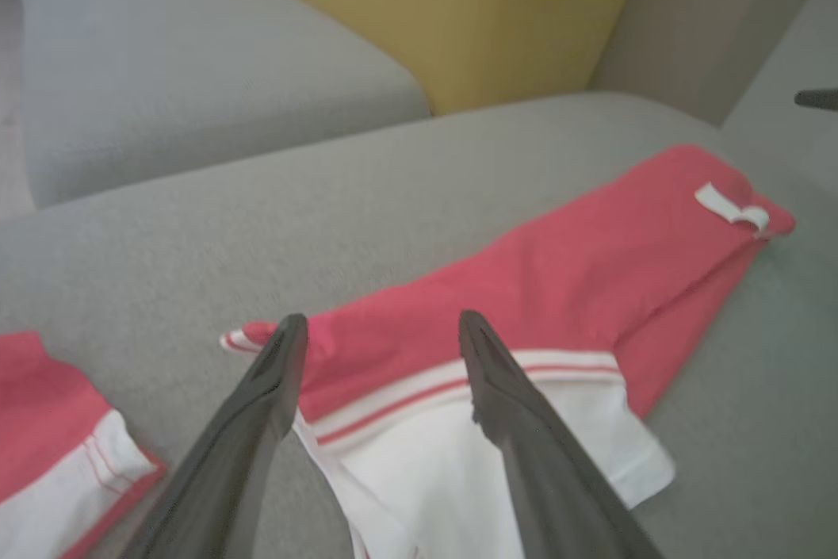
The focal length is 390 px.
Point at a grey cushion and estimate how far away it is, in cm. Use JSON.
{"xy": [189, 78], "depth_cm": 48.6}
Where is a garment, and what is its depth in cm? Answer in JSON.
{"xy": [601, 284], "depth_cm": 22.8}
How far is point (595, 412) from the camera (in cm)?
18.2
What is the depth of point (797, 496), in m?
0.200
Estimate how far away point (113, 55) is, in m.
0.508
